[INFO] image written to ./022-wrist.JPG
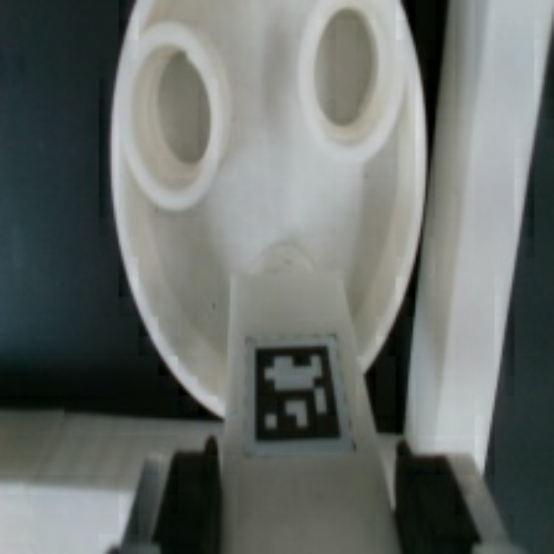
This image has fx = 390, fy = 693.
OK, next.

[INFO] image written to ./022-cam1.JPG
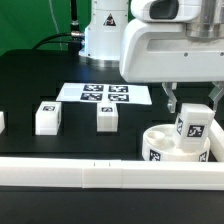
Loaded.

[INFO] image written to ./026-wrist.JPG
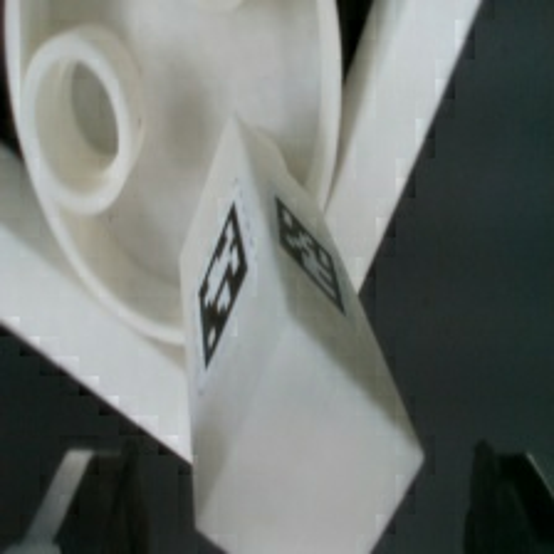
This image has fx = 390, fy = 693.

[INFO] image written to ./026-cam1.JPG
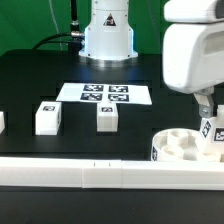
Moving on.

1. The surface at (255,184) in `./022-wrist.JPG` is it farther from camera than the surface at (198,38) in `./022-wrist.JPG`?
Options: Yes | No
Yes
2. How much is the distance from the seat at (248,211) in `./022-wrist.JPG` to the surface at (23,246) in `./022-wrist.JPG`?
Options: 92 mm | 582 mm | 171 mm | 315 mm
92 mm
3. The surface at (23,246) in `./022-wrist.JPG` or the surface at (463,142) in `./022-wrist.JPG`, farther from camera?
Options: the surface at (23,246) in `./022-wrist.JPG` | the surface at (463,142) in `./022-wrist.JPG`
the surface at (23,246) in `./022-wrist.JPG`
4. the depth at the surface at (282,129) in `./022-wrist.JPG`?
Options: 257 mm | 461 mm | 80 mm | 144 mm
144 mm
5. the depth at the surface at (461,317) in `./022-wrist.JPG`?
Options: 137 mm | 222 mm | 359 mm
137 mm
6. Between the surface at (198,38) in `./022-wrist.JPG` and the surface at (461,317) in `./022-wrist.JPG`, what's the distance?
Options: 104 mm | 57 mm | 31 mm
104 mm
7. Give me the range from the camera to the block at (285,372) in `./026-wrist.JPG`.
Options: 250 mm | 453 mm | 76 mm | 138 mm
76 mm
